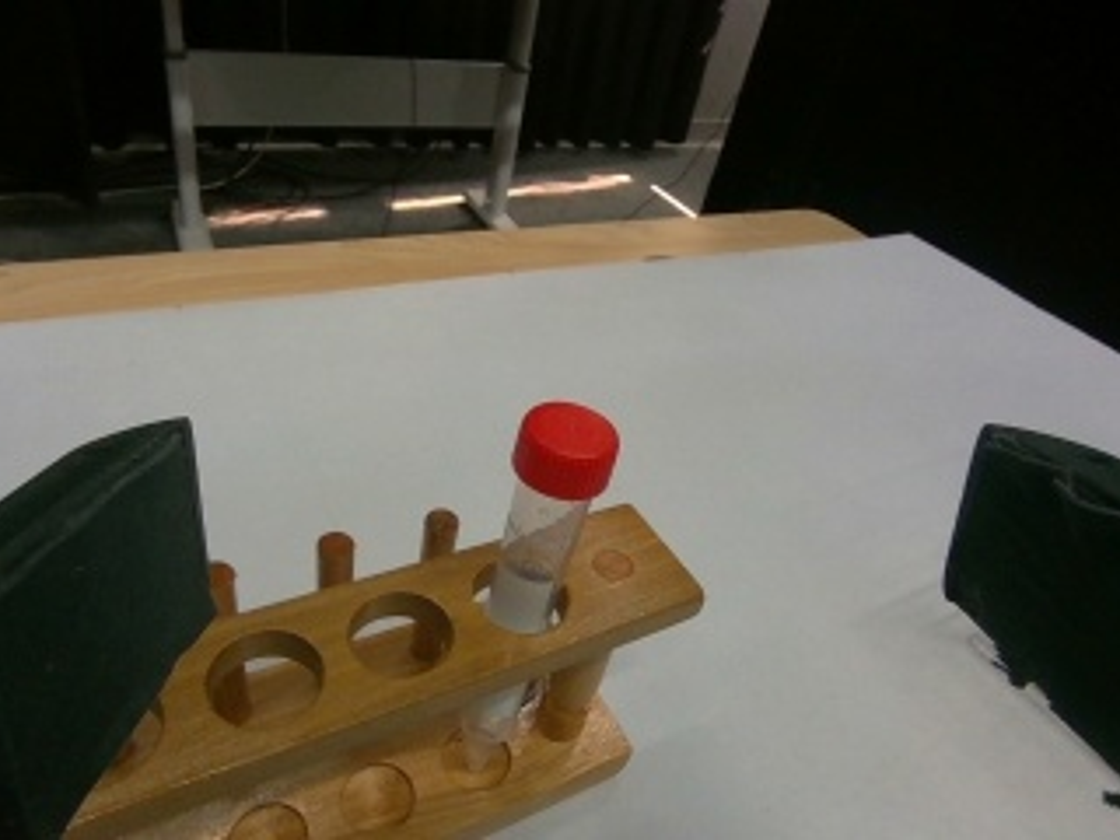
Scanning sideways across the image, starting from which edge, right or left, would the wooden tube rack located at (295, 740) turn up sooner?
left
Panning which way, left or right, would be a mistake if you want the wooden tube rack located at (295, 740) centred in the shot?
right
